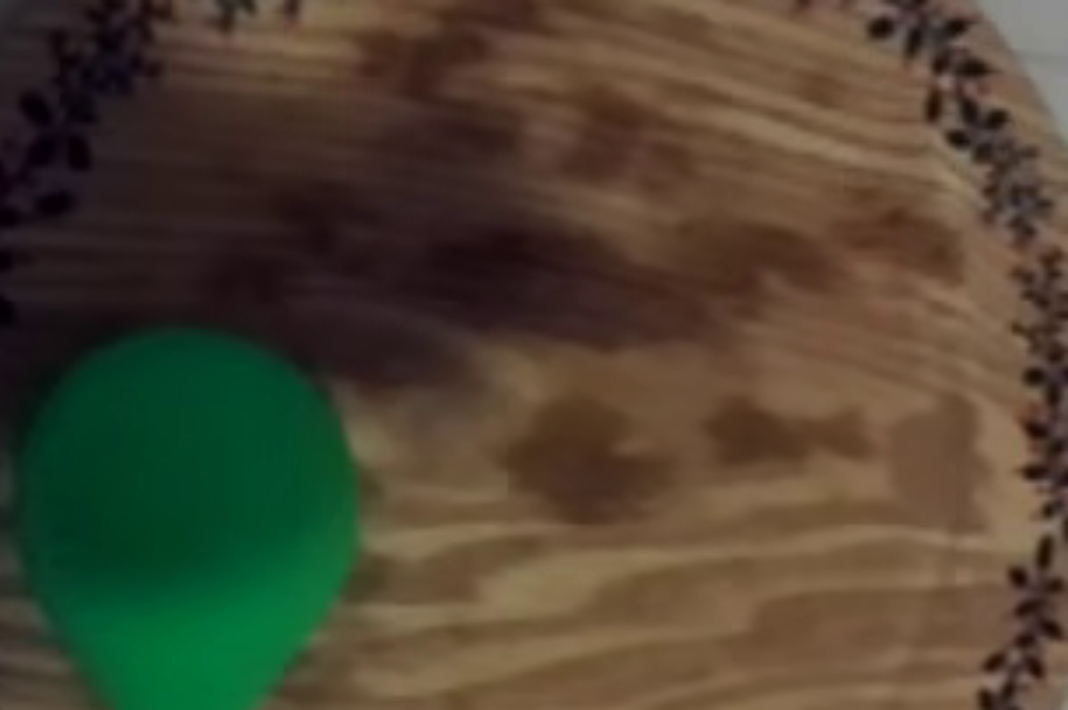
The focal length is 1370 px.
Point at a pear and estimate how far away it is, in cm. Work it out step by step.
Location: (190, 536)
Endpoints: (64, 653), (303, 374)
Size in pixels = sqrt((303 - 64)^2 + (653 - 374)^2) = 367 px
Actual size: about 6.4 cm
Depth = focal length * actual size / size in pixels = 1370 * 6.4 / 367 = 23.9 cm
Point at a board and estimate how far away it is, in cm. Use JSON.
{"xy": [670, 449], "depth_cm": 29.2}
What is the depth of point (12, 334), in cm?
24.9
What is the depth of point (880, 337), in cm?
29.6
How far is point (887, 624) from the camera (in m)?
0.315
